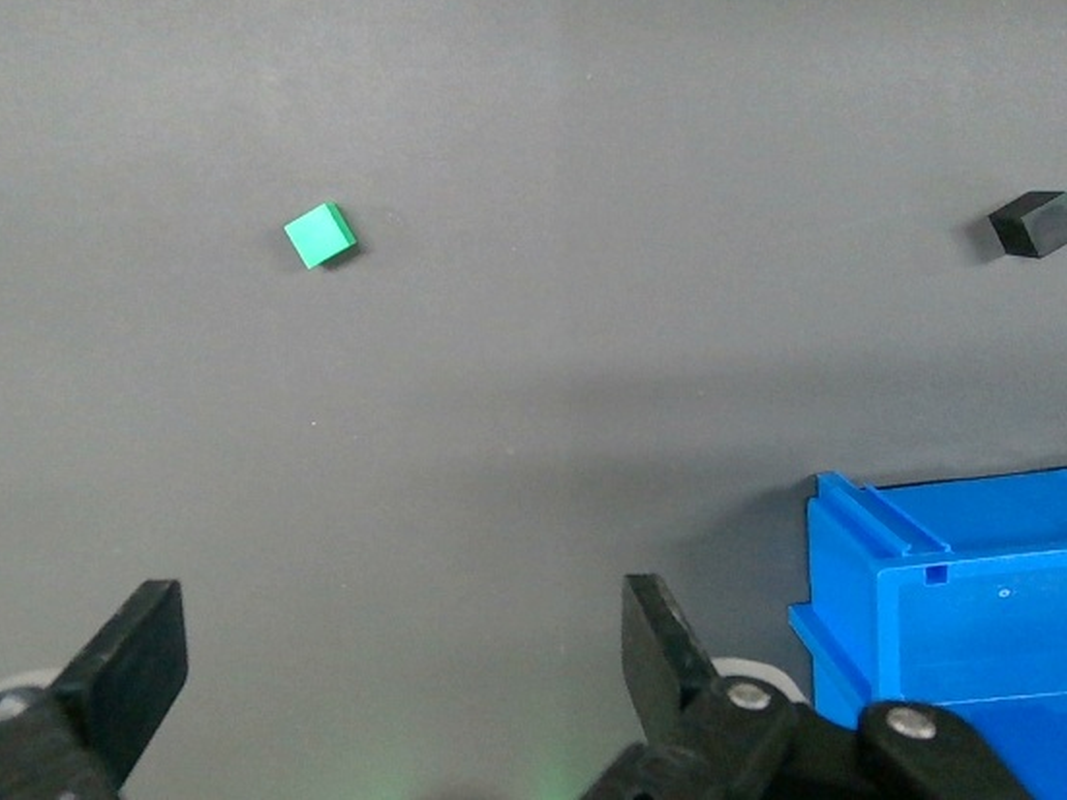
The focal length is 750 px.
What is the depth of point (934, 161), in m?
0.553
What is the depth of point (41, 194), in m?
0.579
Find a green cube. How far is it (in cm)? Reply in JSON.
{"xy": [320, 235], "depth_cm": 55.0}
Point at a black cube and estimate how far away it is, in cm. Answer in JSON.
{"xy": [1027, 223], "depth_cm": 53.0}
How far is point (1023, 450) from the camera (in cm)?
59.2
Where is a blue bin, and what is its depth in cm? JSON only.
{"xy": [932, 607], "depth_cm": 62.0}
